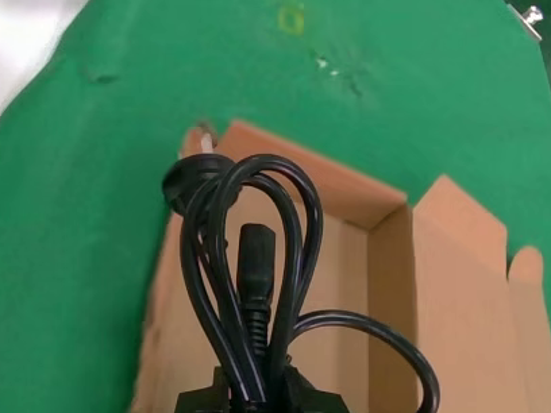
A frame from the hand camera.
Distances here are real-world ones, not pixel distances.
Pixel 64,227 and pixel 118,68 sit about fifteen centimetres from each other.
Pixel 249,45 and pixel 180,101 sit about twelve centimetres from each other.
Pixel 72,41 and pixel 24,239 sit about seventeen centimetres from each other.
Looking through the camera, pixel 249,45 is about fifty-five centimetres away.
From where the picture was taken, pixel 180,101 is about forty-seven centimetres away.
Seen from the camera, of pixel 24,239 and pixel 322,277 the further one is pixel 322,277.
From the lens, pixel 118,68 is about forty-three centimetres away.
